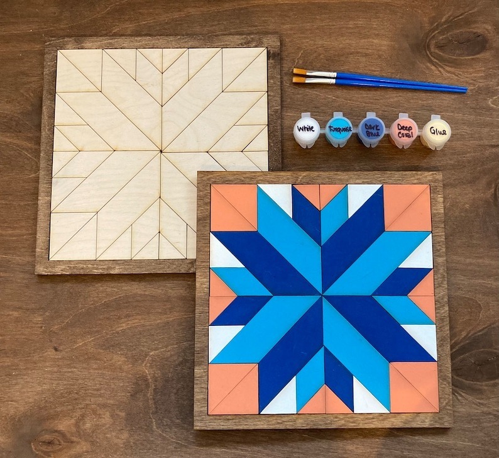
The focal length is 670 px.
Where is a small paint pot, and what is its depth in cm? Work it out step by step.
Position in the image: (338, 129)
Opposite edges: (337, 147), (340, 111)
Size in the image = √((340 − 337)² + (147 − 111)²) = 36 px
True size ≈ 3.2 cm
Depth = focal length × true size ÷ size in the image = 670 × 3.2 ÷ 36 = 59.6 cm
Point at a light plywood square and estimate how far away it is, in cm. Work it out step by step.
Position in the image: (146, 144)
Opposite edges: (37, 270), (256, 36)
Size in the image = √((256 − 37)² + (270 − 36)²) = 320 px
True size ≈ 29.6 cm
Depth = focal length × true size ÷ size in the image = 670 × 29.6 ÷ 320 = 62.0 cm
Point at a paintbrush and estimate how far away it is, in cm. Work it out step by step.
Position in the image: (368, 81)
Opposite edges: (294, 76), (466, 89)
Size in the image = √((466 − 294)² + (89 − 76)²) = 172 px
True size ≈ 16.1 cm
Depth = focal length × true size ÷ size in the image = 670 × 16.1 ÷ 172 = 62.7 cm
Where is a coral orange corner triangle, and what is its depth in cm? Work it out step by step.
Position in the image: (240, 396)
Opposite edges: (223, 414), (257, 367)
Size in the image = √((257 − 223)² + (414 − 367)²) = 58 px
True size ≈ 5.1 cm
Depth = focal length × true size ÷ size in the image = 670 × 5.1 ÷ 58 = 58.9 cm
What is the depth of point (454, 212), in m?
0.61
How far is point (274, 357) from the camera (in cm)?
58.1
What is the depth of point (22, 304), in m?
0.60
